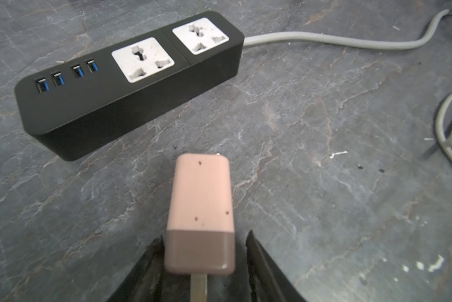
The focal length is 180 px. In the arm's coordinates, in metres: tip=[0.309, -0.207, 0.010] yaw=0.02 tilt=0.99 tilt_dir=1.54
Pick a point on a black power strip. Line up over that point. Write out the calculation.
Black power strip: at (92, 98)
Where the gripper would land: (204, 245)
Gap right in the image: about -0.070 m
Gap up in the image: about 0.074 m
Image right, in the arm's axes = (cos(yaw), sin(yaw)) = (cos(0.02), sin(0.02)) = (1.000, 0.020)
Image up, in the arm's axes = (-sin(yaw), cos(yaw)) = (-0.020, 1.000)
Move = gap right * image right + gap up * image up = -0.070 * (1.000, 0.020) + 0.074 * (-0.020, 1.000) = (-0.071, 0.073) m
Target = tip + move = (0.309, -0.207) + (-0.071, 0.073) = (0.238, -0.134) m
Distance to move = sqrt((-0.071)^2 + 0.073^2) = 0.102 m
Lined up before the move (within 0.02 m)? 0.102 >= 0.02, so no
